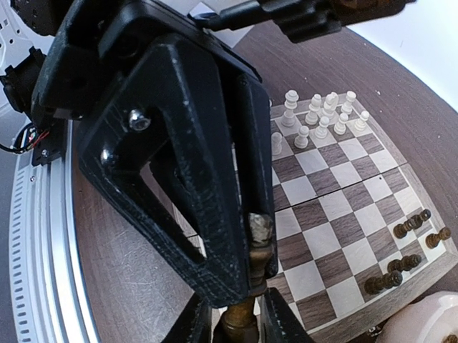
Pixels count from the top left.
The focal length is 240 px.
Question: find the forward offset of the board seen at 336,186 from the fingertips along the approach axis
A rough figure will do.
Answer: ~16 centimetres.

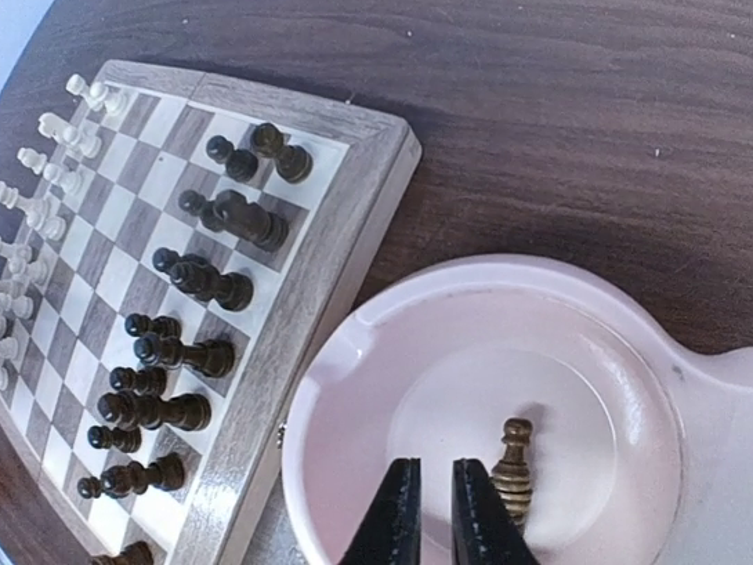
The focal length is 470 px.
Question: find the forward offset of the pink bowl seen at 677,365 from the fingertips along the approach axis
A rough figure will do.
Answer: ~3 centimetres.

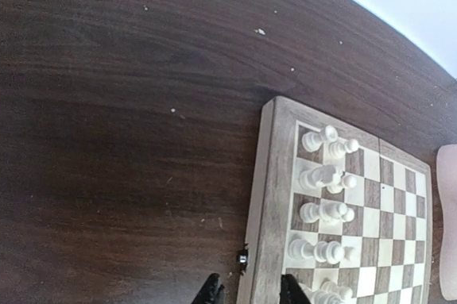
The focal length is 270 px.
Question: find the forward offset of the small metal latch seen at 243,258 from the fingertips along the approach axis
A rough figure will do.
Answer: ~8 centimetres.

